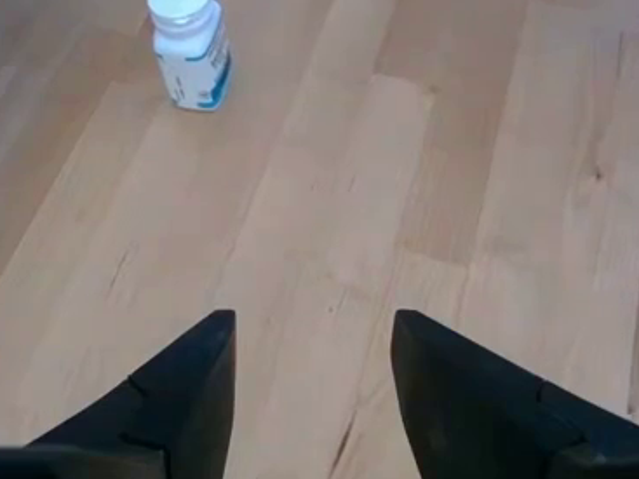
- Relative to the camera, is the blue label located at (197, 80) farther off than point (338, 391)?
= yes
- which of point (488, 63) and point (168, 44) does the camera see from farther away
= point (488, 63)
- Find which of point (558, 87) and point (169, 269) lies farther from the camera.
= point (558, 87)
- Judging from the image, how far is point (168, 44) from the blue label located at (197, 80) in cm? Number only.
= 3.3
